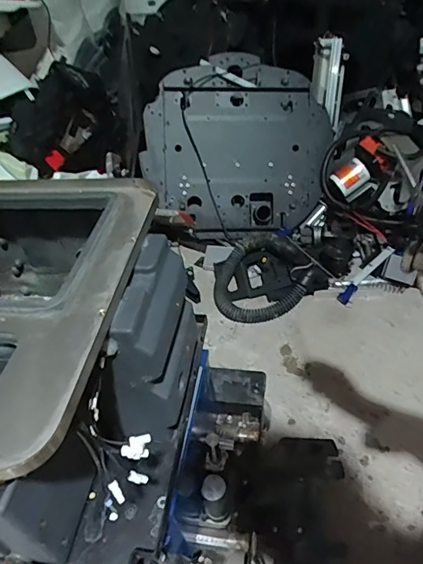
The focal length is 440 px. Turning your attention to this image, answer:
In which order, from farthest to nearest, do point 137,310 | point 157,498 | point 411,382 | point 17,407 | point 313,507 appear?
1. point 411,382
2. point 313,507
3. point 157,498
4. point 137,310
5. point 17,407

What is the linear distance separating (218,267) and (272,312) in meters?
0.21

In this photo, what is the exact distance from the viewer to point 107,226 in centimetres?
50.9

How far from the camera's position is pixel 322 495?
2.449 feet

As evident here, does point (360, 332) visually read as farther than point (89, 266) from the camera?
Yes

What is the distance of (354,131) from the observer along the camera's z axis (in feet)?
3.98

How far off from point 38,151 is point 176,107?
1.744 ft

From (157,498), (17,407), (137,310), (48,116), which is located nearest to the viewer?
(17,407)

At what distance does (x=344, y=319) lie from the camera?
1.12m

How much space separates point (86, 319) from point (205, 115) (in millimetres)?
916

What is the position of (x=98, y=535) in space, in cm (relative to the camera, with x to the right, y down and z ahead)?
(-12.5, 28.0, 49.1)

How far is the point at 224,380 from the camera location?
2.776ft

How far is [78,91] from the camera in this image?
56.00 inches

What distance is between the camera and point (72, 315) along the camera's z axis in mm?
423

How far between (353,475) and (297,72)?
97.1 centimetres

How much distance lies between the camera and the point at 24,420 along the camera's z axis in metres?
0.35

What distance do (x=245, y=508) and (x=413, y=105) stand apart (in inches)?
41.65

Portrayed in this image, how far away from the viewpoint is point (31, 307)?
42.6cm

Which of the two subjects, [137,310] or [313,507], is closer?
[137,310]

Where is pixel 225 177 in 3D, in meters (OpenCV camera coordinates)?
(0.040, -0.289, 1.230)

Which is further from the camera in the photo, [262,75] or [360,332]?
[262,75]

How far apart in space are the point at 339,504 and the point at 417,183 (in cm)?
80.0

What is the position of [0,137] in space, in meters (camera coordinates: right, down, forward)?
(-0.689, -0.472, 1.454)
